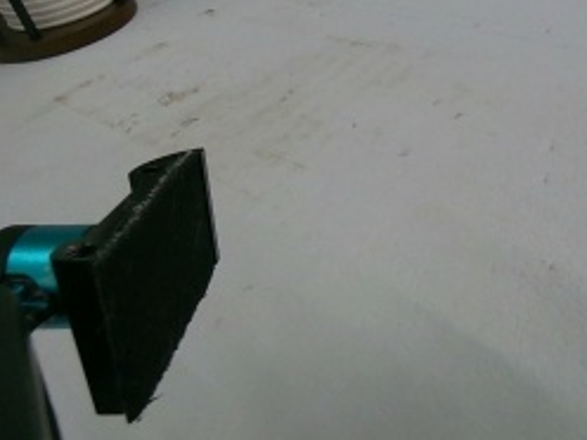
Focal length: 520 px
Tell me: pixel (543, 88) or pixel (164, 386), which is nearer the camera? Reply in plain English. -> It's pixel (164, 386).
Tell me: pixel (240, 256) or pixel (465, 431), which is nearer the camera? Reply in plain English. -> It's pixel (465, 431).
Tell me: pixel (275, 31) or pixel (566, 334), which is nearer the camera? Reply in plain English. -> It's pixel (566, 334).
For this image, determine the depth of pixel (249, 365). Report lengths in cm. Reply in plain English. -> Its depth is about 14.6 cm.
Estimate the true distance between pixel (465, 431) and pixel (240, 256). Report lengths in cm. Reply in plain English. -> It comes to 9.2 cm.
What's the distance between pixel (275, 31) and pixel (249, 365) in cm? Reply in plain English. -> Approximately 22.6 cm.
What's the 3D distance pixel (543, 88) to pixel (566, 334) in cm? Reply in plain English. -> Roughly 12.4 cm.
